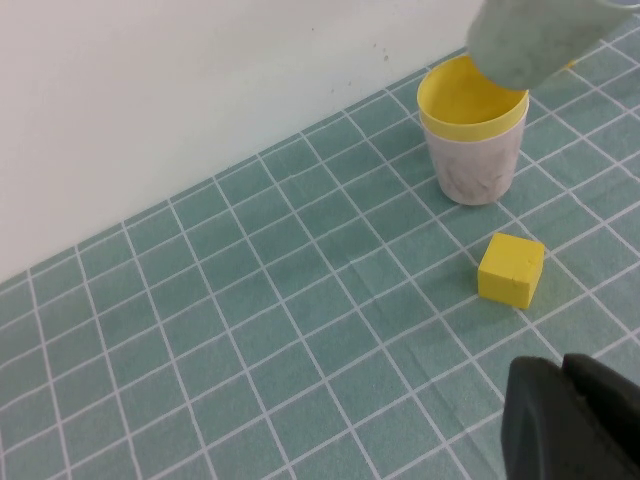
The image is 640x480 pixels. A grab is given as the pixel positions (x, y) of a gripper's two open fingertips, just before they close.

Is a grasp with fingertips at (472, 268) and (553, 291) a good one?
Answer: Yes

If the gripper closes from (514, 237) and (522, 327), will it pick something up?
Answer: Yes

